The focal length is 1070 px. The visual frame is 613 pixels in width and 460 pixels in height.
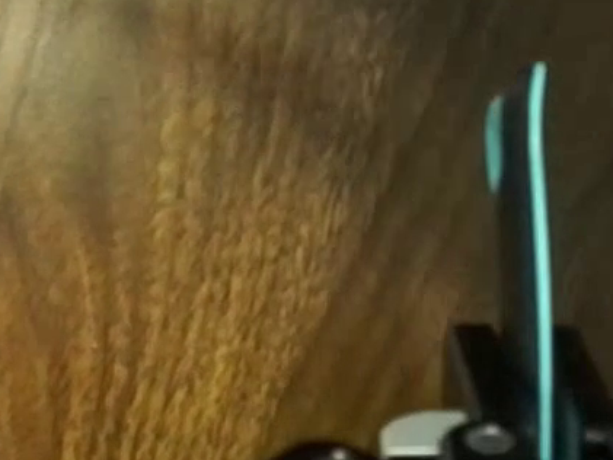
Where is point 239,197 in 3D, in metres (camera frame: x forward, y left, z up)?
(0.244, 0.015, 0.007)

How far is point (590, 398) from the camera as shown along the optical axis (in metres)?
0.141

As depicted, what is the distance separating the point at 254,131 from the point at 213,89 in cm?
1.3

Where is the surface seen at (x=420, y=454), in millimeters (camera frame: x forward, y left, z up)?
(134, -14, -29)

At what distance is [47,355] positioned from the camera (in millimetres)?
235

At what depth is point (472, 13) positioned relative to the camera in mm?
255

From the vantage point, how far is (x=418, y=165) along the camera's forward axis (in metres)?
0.255

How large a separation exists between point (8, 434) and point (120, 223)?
53 mm

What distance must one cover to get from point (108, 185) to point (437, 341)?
0.087 meters

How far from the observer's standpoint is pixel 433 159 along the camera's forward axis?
256mm

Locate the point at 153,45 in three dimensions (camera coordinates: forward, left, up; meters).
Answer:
(0.236, 0.033, 0.040)

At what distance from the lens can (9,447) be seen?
235 mm

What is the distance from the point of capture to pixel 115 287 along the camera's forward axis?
0.238 m

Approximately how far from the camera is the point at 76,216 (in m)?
0.234

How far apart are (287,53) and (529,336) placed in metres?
0.113

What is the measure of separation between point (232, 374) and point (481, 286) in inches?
2.56

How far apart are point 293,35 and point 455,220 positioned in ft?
0.193

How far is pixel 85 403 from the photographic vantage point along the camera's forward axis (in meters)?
0.239
